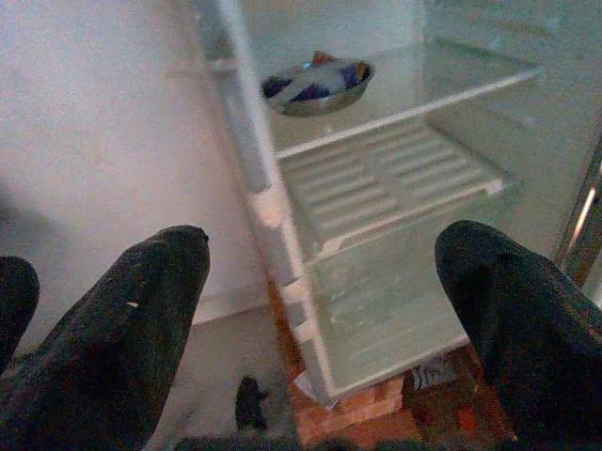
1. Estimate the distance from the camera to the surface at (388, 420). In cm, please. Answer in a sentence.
The camera is 74.6 cm from the surface at (388, 420).
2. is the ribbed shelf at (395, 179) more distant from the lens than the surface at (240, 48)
Yes.
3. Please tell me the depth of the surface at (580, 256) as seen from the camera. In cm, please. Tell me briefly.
51.9 cm.
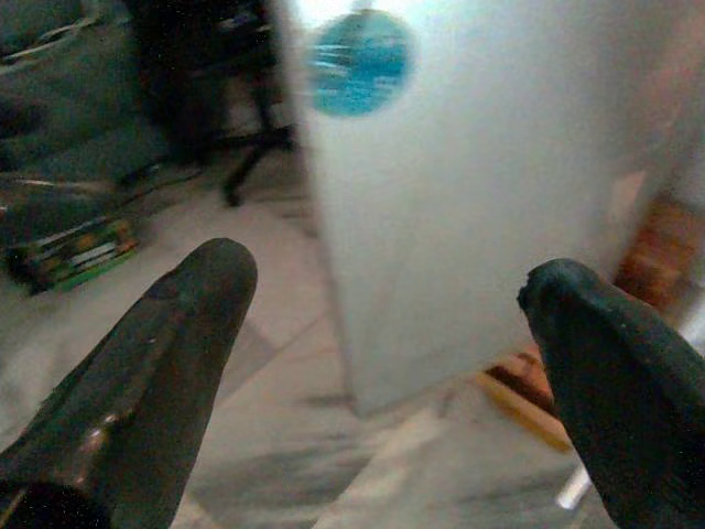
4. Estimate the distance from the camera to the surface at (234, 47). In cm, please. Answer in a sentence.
The camera is 104.6 cm from the surface at (234, 47).
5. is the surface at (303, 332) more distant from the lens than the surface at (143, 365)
Yes.
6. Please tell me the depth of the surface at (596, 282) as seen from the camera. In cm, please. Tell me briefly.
8.4 cm.
